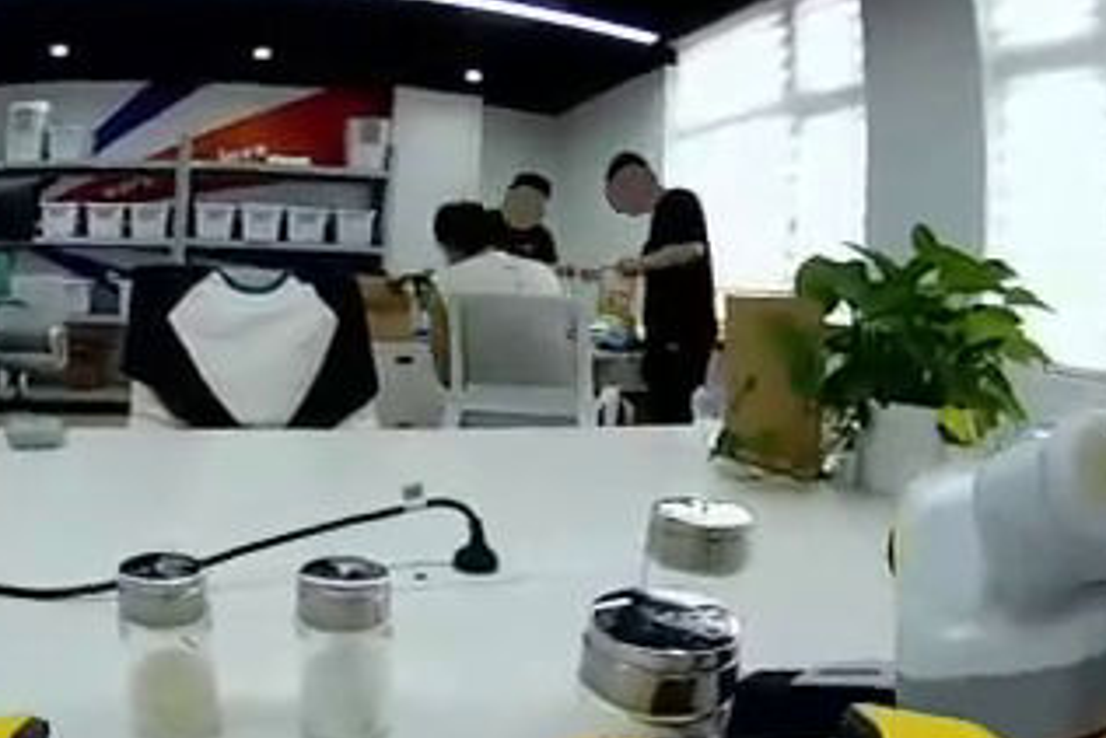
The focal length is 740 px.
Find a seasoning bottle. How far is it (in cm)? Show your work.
Location: (344, 634)
Edges: (302, 652), (390, 652)
Size in the image = 390 - 302 = 88 px
Real size ≈ 4.1 cm
Distance from the camera = focal length · real size / size in the image = 740 · 4.1 / 88 = 34.5 cm
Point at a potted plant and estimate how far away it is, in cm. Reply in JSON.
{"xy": [922, 348], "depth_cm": 75.2}
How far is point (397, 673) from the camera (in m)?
0.405
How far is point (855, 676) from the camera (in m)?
0.198
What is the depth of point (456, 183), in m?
5.063
